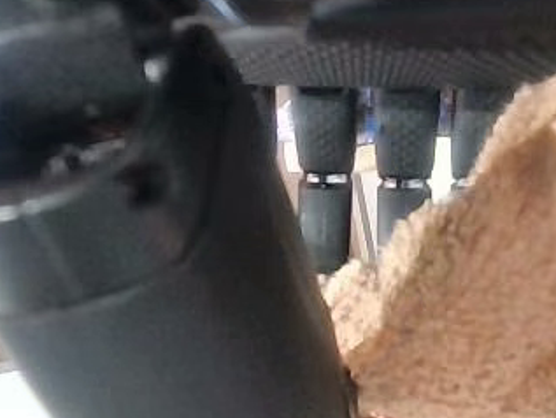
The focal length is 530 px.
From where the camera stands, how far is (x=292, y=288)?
0.072m

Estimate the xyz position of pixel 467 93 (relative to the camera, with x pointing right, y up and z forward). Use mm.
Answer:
(45, 28, 123)

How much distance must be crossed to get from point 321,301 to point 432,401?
0.034 metres

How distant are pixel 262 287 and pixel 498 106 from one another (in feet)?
0.268

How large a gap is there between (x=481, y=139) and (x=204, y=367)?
9.4 centimetres

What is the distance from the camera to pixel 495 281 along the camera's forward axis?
0.088 metres

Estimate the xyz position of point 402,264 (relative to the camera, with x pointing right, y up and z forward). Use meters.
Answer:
(0.023, -0.010, 0.097)

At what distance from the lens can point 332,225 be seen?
0.491 feet

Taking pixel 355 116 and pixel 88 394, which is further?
pixel 355 116

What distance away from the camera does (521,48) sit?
6.2 cm

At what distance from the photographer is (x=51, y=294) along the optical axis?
0.192 feet

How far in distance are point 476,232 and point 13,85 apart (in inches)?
2.72

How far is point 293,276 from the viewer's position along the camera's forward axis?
7.2 cm

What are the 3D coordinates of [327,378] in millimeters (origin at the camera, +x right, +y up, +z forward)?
(7, -26, 81)

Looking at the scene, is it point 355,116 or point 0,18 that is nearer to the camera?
point 0,18

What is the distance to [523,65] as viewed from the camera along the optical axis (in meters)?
0.070

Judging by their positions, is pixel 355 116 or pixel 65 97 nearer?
pixel 65 97

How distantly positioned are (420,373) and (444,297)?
15mm

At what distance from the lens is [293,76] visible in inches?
3.25

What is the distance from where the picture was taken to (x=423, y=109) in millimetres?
139
